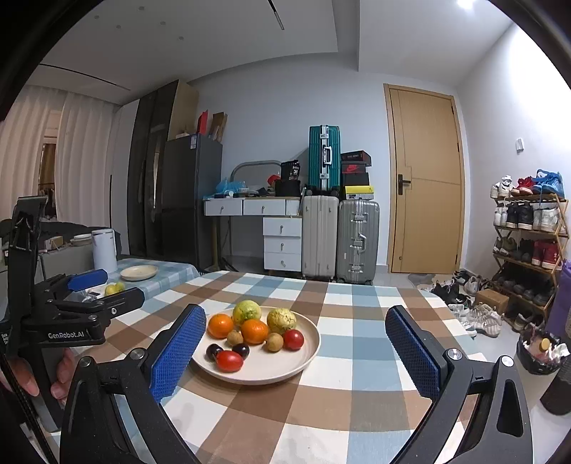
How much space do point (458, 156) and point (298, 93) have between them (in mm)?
2400

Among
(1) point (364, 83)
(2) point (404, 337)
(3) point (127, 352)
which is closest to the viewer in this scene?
(2) point (404, 337)

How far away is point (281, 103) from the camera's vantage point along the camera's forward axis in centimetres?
252.2

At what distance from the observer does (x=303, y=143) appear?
2.571 meters

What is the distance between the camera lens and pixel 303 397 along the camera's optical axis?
0.217 m

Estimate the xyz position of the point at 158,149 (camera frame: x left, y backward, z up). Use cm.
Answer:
(187.8, -236.8, 133.4)

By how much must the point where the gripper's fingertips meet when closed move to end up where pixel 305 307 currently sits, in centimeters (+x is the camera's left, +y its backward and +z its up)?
(-2.1, -34.4, -9.9)

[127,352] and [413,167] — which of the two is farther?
[413,167]

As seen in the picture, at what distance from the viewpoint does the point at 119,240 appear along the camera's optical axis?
1451 millimetres

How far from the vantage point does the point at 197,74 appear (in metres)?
2.328

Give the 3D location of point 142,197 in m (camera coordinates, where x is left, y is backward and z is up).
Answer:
(2.233, -2.563, 0.710)

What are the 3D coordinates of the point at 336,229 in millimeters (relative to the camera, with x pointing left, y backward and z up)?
(-370, -1966, 157)

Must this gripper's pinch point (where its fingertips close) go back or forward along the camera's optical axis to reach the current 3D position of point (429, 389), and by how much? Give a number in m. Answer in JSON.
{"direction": "back", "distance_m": 0.072}

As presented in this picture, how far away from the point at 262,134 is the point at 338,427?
3024 millimetres

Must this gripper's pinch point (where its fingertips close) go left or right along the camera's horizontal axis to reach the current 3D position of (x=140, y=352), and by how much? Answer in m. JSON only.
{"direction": "left", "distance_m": 0.063}

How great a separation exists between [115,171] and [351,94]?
3739 mm

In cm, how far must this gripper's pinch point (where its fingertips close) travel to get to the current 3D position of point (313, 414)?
16.0

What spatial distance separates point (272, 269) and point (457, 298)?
1.753m

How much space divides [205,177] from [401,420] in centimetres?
274.6

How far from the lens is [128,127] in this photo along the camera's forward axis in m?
2.387

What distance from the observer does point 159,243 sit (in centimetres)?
258.3

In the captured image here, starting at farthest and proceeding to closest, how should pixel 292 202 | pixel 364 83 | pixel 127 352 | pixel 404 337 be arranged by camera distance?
pixel 364 83 > pixel 292 202 > pixel 127 352 > pixel 404 337

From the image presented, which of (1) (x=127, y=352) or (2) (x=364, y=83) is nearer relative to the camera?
(1) (x=127, y=352)

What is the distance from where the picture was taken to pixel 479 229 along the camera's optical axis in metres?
2.049

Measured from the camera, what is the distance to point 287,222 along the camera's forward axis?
2071 millimetres

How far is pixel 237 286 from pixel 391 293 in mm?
425

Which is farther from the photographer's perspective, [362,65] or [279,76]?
[279,76]
